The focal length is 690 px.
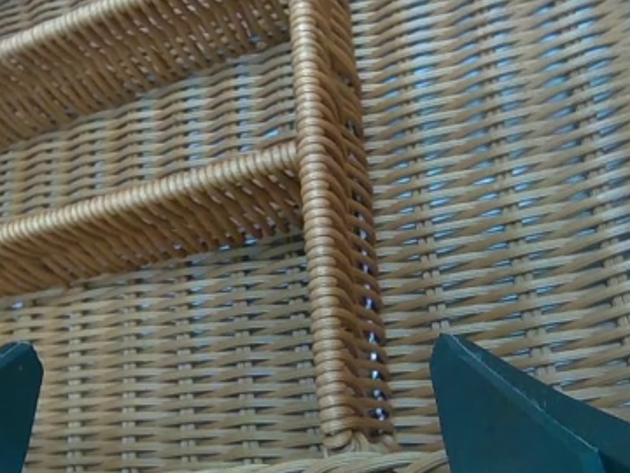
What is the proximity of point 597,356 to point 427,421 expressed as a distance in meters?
0.052

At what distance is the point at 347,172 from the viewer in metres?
0.218

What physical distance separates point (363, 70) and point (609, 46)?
8.3 centimetres

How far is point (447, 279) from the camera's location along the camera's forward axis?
224 millimetres

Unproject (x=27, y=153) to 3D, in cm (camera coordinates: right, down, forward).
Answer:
(-14.0, -4.1, 32.7)

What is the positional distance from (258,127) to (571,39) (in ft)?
0.383

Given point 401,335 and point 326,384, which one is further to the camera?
point 401,335

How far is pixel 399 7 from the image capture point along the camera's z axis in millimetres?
266

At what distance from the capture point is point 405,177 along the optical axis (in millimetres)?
242

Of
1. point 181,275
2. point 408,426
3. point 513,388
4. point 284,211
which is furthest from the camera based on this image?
point 181,275

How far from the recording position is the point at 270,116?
0.277m

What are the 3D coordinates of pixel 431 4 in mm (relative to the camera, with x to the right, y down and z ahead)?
(42, -85, 261)

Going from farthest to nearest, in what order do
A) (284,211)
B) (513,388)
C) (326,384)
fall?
(284,211) → (326,384) → (513,388)

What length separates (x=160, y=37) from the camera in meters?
0.276

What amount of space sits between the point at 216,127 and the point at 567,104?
134mm

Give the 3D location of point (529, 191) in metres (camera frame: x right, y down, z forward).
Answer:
(0.067, -0.014, 0.224)

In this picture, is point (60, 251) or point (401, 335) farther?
point (60, 251)

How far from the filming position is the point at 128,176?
29.6 cm

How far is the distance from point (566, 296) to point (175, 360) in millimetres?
137

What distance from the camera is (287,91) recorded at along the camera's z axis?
0.276 metres

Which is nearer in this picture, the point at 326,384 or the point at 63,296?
the point at 326,384

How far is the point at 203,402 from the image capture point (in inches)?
9.61

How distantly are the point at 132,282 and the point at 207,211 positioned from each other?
0.205 ft
